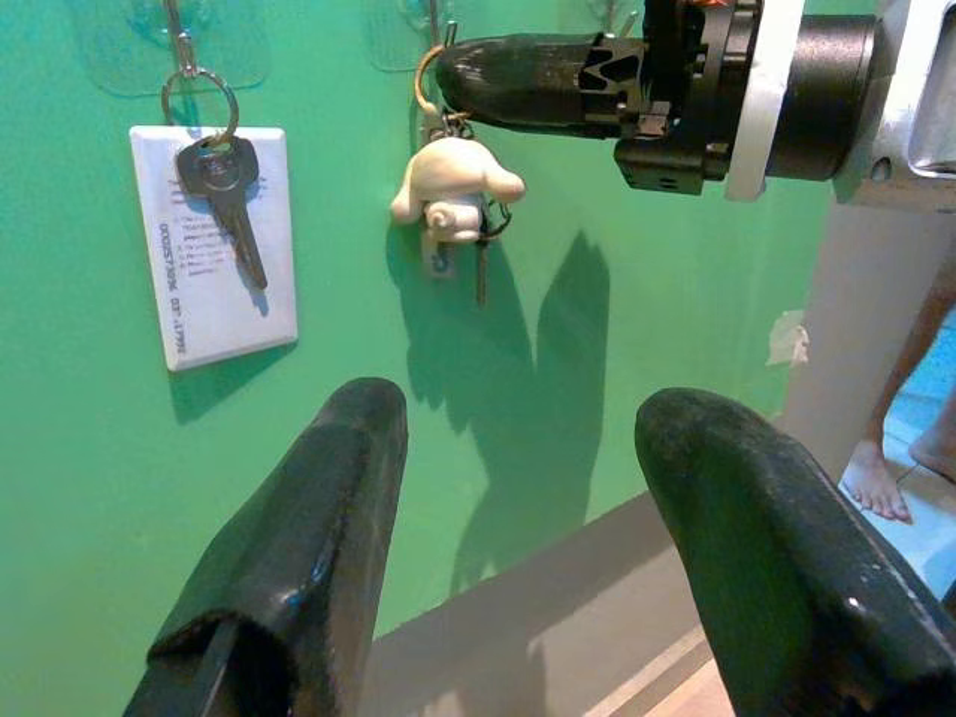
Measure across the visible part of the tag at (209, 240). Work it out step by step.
Physical size ≈ 5.0 cm
Opposite edges: (147, 250), (291, 228)
Apparent size = √((291 - 147)² + (250 - 228)²) = 146 px
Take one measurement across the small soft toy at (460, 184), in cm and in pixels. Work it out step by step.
Physical size ≈ 3.5 cm
Opposite edges: (427, 223), (489, 152)
Apparent size = √((489 - 427)² + (223 - 152)²) = 94 px
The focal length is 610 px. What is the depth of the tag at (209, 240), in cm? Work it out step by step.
Depth = focal length × physical size / apparent size = 610 × 5.0 / 146 = 20.9 cm
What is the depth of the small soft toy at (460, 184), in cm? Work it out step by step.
Depth = focal length × physical size / apparent size = 610 × 3.5 / 94 = 22.7 cm
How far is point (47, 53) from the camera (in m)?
0.168
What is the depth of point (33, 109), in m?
0.172
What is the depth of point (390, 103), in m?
0.232
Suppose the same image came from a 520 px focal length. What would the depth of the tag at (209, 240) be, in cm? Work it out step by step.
Depth = focal length × physical size / apparent size = 520 × 5.0 / 146 = 17.8 cm
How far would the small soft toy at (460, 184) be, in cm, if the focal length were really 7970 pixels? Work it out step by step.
Depth = focal length × physical size / apparent size = 7970 × 3.5 / 94 = 296.8 cm
